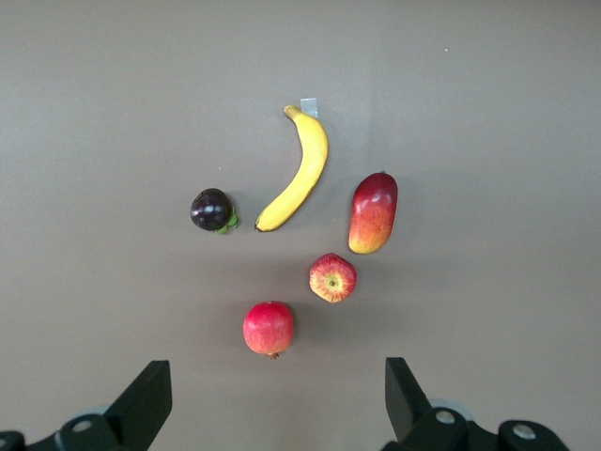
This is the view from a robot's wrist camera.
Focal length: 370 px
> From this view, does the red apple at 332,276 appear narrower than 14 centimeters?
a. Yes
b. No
a.
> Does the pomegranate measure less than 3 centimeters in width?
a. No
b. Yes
a.
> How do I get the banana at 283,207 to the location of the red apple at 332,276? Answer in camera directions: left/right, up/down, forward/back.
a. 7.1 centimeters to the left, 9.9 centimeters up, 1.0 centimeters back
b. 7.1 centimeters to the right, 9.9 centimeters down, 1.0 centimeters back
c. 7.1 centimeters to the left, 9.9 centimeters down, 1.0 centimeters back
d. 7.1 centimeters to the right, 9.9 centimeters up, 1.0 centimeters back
b.
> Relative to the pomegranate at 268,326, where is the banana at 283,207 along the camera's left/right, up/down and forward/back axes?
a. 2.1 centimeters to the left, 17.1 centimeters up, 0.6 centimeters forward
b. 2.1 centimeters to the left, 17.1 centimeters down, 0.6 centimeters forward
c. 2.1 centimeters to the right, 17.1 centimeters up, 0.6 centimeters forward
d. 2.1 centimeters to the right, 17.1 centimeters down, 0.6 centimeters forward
c.
